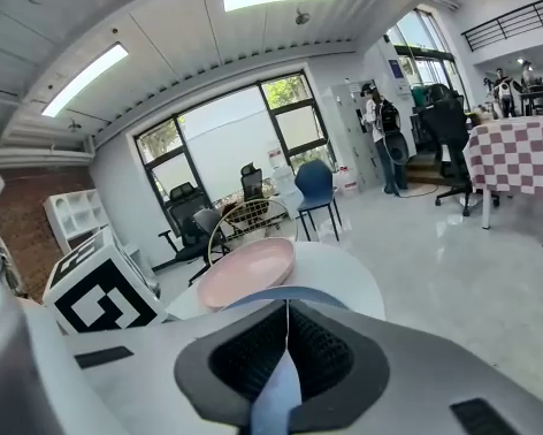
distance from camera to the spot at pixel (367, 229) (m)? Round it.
Somewhere near 1.56 m.
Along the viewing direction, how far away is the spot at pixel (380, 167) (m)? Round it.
It's roughly 2.44 m from the lens.
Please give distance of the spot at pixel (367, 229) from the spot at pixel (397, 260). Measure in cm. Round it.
About 56 cm.
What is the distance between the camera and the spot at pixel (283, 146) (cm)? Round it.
That's 299 cm.
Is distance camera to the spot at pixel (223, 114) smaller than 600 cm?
yes
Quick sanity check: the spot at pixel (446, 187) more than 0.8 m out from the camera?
yes
